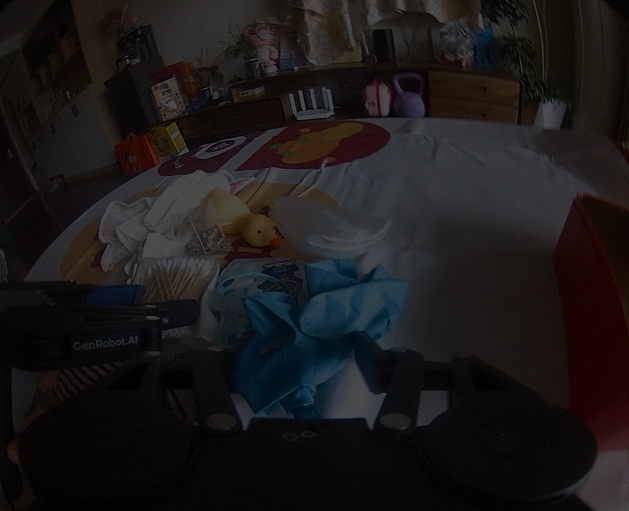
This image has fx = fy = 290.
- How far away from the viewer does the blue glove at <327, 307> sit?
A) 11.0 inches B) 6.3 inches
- B
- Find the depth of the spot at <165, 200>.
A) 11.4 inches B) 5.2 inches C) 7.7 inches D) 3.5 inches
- A
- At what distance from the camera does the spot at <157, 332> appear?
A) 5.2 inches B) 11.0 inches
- A
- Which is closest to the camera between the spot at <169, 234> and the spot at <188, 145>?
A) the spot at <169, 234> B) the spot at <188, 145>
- A
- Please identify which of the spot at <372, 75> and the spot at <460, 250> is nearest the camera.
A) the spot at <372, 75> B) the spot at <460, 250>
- B
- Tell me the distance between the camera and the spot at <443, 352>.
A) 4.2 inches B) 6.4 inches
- B
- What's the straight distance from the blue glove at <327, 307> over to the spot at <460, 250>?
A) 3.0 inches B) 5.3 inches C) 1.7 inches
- B
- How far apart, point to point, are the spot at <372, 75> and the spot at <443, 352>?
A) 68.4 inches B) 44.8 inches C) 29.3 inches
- A
